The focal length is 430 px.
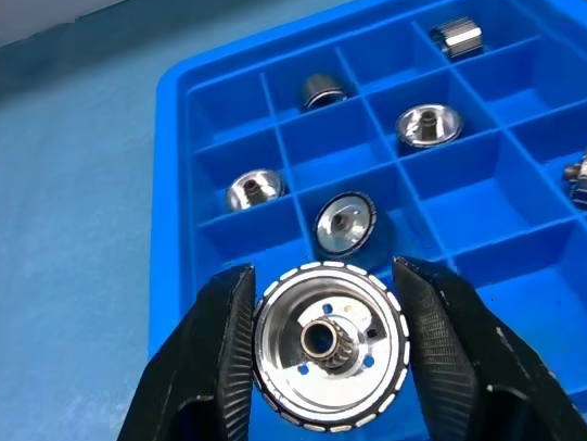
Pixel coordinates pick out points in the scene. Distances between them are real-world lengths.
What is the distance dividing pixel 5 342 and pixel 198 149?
0.17 meters

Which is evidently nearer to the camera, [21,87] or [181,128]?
[181,128]

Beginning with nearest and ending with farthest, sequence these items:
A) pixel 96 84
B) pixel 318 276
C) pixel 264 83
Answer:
pixel 318 276 → pixel 264 83 → pixel 96 84

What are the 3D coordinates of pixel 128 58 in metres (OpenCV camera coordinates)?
(-0.172, -0.170, 0.441)

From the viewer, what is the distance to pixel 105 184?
1.064 feet

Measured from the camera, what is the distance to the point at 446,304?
79 millimetres

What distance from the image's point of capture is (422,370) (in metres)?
0.09

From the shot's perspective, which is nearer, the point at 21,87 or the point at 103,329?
the point at 103,329

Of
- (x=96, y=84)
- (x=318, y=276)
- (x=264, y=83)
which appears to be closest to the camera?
(x=318, y=276)

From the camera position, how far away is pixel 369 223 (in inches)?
7.69

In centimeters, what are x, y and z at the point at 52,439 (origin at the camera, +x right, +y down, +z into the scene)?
(-12.3, 11.2, 21.5)

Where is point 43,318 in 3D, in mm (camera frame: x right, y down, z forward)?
(-155, 61, 261)

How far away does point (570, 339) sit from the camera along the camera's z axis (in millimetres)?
173

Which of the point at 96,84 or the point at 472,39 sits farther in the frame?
the point at 96,84

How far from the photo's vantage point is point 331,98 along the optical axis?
0.26 m

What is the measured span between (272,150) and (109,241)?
13.1 centimetres

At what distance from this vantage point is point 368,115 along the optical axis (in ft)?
0.78

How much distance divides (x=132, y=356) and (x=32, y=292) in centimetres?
9.9

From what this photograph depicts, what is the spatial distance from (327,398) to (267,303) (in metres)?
0.02

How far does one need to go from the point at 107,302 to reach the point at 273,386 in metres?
0.20

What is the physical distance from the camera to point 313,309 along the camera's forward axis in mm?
101

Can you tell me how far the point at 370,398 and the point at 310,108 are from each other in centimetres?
19.7

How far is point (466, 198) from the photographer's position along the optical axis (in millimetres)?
225
